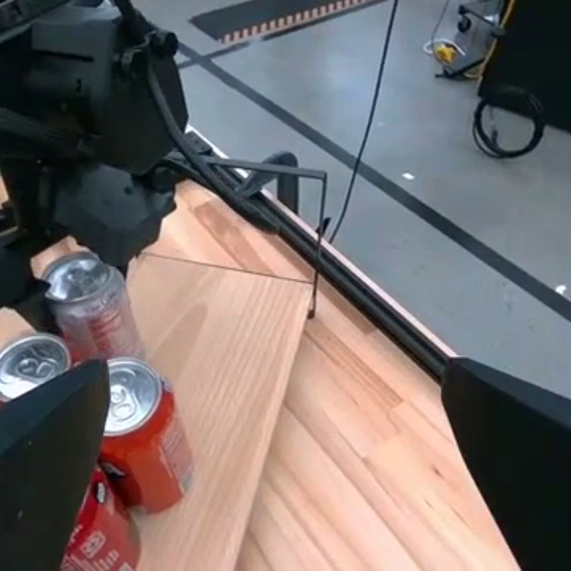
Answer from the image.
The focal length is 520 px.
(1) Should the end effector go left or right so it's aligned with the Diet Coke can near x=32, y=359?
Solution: left
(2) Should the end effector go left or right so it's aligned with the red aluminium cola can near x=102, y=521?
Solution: left
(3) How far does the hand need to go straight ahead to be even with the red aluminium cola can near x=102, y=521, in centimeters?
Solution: 12.7
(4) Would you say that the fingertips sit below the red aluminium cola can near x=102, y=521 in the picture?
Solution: no
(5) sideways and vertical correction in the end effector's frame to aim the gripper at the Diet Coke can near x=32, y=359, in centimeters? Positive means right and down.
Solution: -14.3, 10.6
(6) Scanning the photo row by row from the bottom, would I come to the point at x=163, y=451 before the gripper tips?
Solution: yes
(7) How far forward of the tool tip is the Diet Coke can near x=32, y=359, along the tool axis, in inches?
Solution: 8.0
